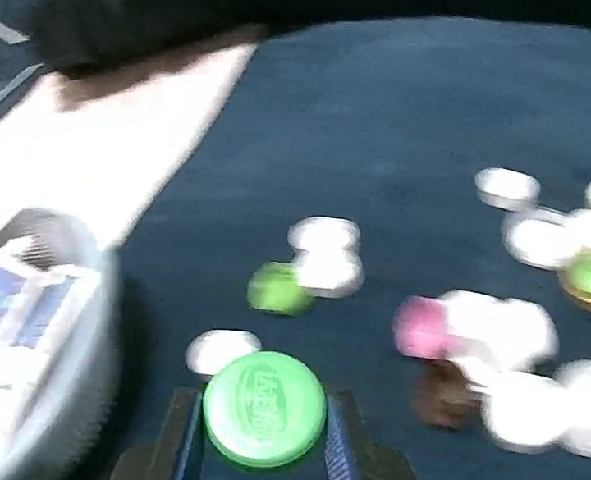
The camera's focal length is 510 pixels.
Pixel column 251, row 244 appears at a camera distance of 33.2 cm.
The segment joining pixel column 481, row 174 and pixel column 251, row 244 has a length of 16.2 cm.
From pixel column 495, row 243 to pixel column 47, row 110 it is 61.4 cm.
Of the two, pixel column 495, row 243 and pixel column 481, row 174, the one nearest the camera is pixel column 495, row 243.
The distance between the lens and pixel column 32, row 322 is 22.2 cm.
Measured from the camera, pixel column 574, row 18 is 42.7 cm away.
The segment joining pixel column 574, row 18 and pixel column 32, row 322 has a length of 53.9 cm.
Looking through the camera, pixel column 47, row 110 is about 63.5 cm away.
